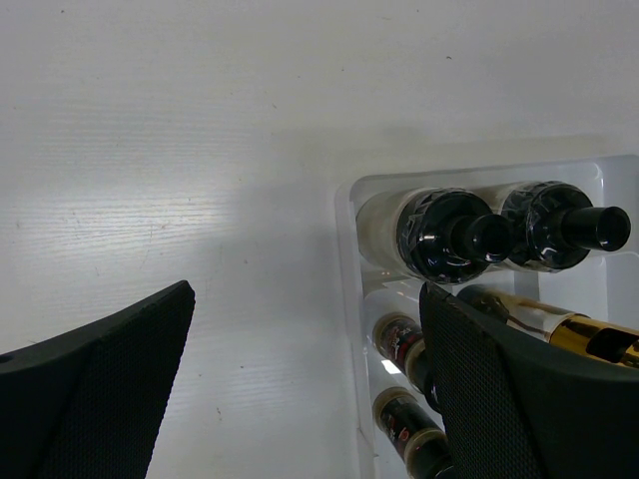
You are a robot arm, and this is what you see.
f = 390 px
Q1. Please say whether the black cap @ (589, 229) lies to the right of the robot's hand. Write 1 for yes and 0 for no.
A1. 1

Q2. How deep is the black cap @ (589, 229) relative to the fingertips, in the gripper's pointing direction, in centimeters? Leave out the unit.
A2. 6.0

